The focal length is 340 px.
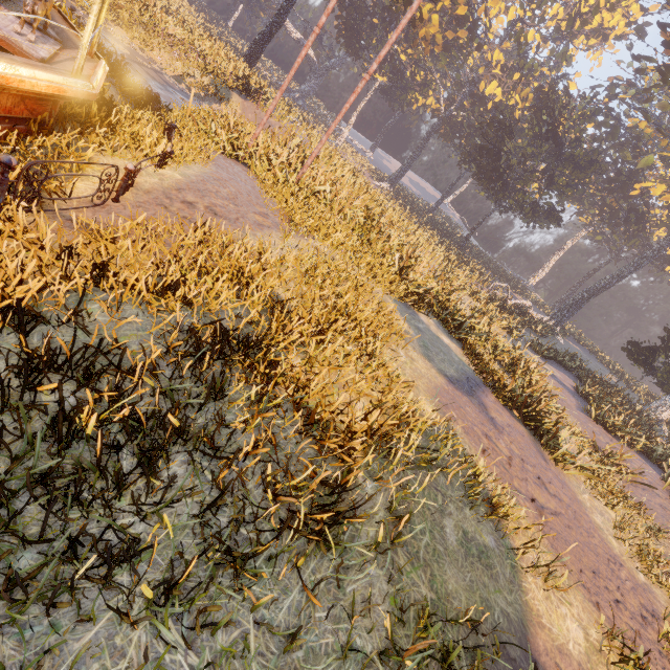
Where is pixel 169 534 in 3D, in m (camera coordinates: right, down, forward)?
(-1.26, 1.52, 2.55)

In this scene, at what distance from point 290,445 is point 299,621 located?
57.5 inches

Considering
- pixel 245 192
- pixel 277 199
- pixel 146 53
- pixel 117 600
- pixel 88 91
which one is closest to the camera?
pixel 117 600

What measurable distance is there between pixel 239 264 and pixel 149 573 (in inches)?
158

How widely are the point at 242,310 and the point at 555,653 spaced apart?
549 centimetres

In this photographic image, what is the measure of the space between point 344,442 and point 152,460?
80.5 inches

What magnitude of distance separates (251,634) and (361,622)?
88 cm

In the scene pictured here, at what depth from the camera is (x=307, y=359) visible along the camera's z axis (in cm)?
455

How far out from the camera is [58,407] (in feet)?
9.61

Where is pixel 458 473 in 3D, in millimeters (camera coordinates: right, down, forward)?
(1829, 2062, 4980)

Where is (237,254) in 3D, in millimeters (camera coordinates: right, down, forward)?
(-1543, -1263, 5281)

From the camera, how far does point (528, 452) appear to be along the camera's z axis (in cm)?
795

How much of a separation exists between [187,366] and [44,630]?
6.76ft

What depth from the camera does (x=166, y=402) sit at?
3.36 meters

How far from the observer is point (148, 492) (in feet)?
8.38

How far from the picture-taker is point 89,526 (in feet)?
7.84

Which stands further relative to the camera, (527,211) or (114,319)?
(527,211)

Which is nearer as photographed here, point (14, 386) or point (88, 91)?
point (14, 386)

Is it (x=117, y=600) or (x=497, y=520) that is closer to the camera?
(x=117, y=600)

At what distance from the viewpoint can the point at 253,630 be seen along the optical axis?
233 centimetres

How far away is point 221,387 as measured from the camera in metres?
3.53

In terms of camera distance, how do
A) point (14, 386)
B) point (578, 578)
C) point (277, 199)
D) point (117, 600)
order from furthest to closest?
point (277, 199) > point (578, 578) > point (14, 386) > point (117, 600)

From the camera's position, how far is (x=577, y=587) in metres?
4.96
